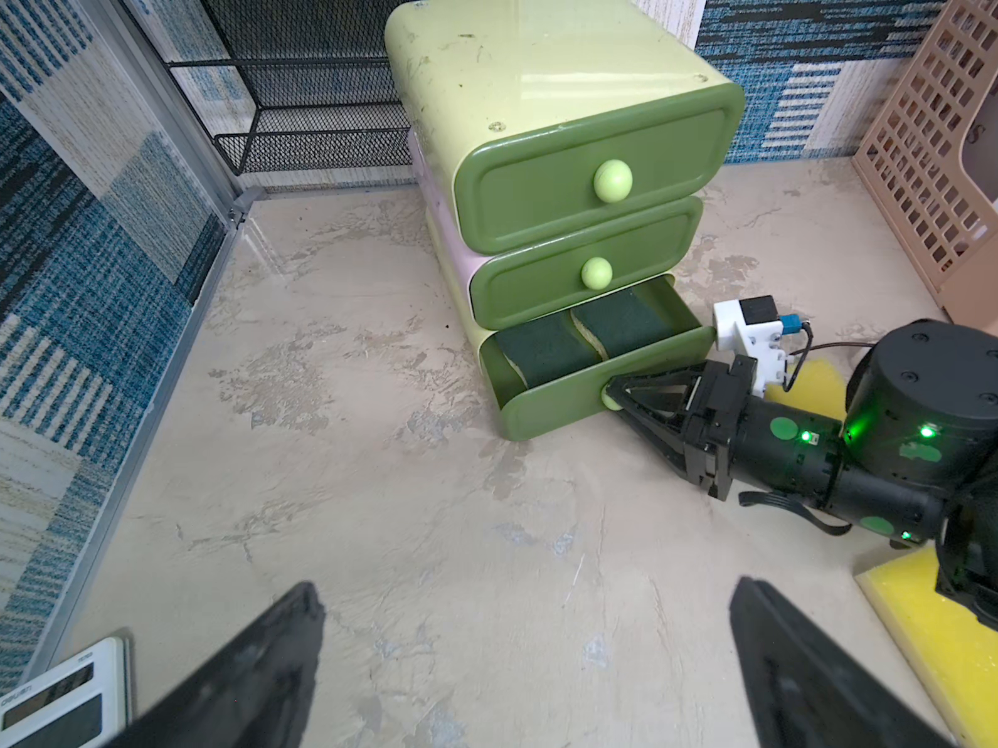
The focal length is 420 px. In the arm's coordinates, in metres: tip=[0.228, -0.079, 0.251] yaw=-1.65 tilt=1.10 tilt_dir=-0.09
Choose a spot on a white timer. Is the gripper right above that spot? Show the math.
White timer: pixel (55, 704)
Going straight down, the gripper lands at: (531, 666)
Error right in the picture ≈ -0.303 m
Error up in the picture ≈ -0.019 m
Picture right, in the arm's axes = (cos(yaw), sin(yaw)) = (cos(-1.65), sin(-1.65)) = (-0.079, -0.997)
Picture up, in the arm's axes = (-sin(yaw), cos(yaw)) = (0.997, -0.079)
Move = error right × picture right + error up × picture up = -0.303 × (-0.079, -0.997) + (-0.019) × (0.997, -0.079) = (0.005, 0.304) m
Target = tip + move = (0.228, -0.079) + (0.005, 0.304) = (0.233, 0.225) m
Length of the move = √(0.005² + 0.304²) = 0.304 m
Lined up (within 0.02 m)? 0.304 ≥ 0.02, so no
